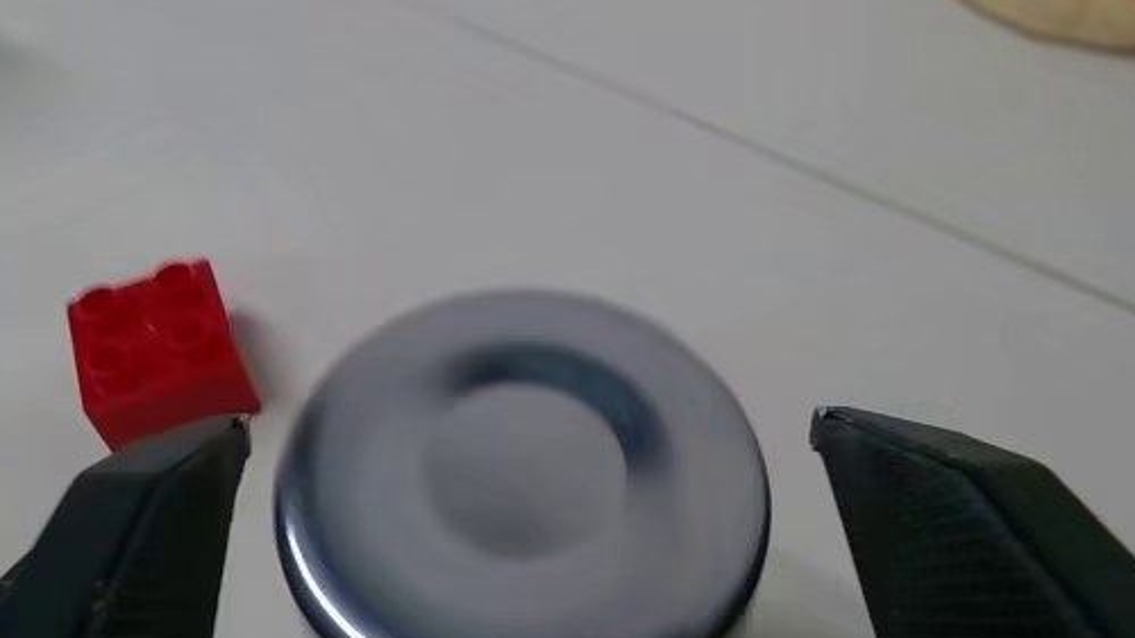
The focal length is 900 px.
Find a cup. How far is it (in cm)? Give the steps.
Location: (523, 564)
Edges: (293, 598), (752, 598)
Size in the image = 752 - 293 = 459 px
Physical size: about 4.3 cm
Depth = focal length * physical size / size in the image = 900 * 4.3 / 459 = 8.4 cm
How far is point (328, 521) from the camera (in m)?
0.086
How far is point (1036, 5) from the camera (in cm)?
25.6
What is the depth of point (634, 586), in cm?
8.1
